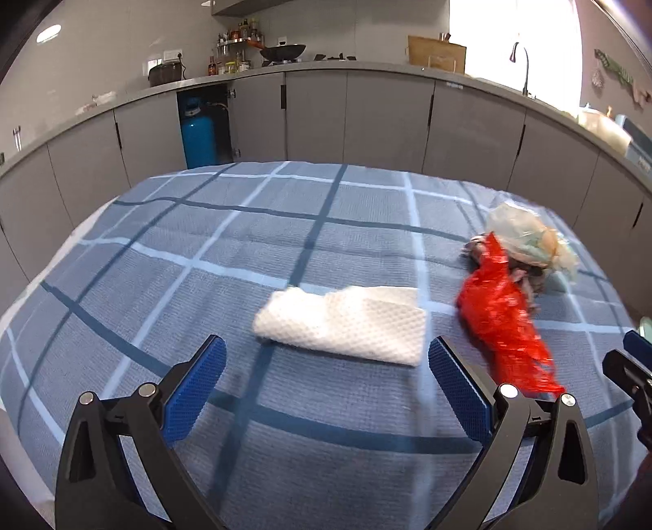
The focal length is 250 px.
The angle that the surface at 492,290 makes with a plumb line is 57°.
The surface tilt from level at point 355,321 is 12°.
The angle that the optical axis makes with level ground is 42°.
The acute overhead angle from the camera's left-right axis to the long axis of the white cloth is 11°.
